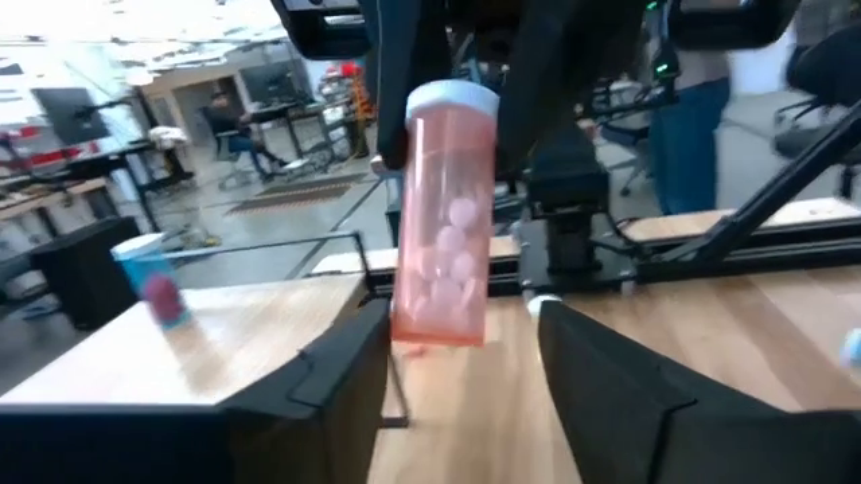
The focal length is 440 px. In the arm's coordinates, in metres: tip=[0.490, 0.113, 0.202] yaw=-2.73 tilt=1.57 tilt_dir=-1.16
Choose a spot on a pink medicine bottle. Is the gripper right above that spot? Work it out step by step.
Pink medicine bottle: at (437, 256)
Spot straight below the gripper: (473, 321)
Gap right in the image ≈ -0.005 m
Gap up in the image ≈ 0.001 m
Image right, in the arm's axes = (cos(yaw), sin(yaw)) = (cos(-2.73), sin(-2.73)) = (-0.916, -0.400)
Image up, in the arm's axes = (-sin(yaw), cos(yaw)) = (0.400, -0.916)
Move = gap right × image right + gap up × image up = -0.005 × (-0.916, -0.400) + 0.001 × (0.400, -0.916) = (0.005, 0.001) m
Target = tip + move = (0.490, 0.113) + (0.005, 0.001) = (0.495, 0.114) m
Distance to move = √(0.005² + 0.001²) = 0.005 m
Lined up (within 0.02 m)? 0.005 < 0.02, so yes
